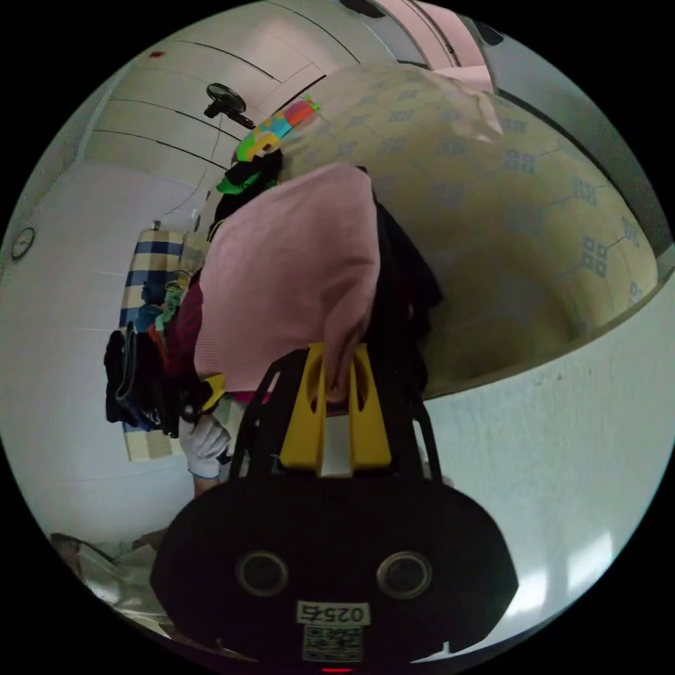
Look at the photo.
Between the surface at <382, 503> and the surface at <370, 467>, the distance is 1.7 cm.
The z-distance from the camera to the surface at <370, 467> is 6.0 cm.
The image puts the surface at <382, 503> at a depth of 4.3 cm.
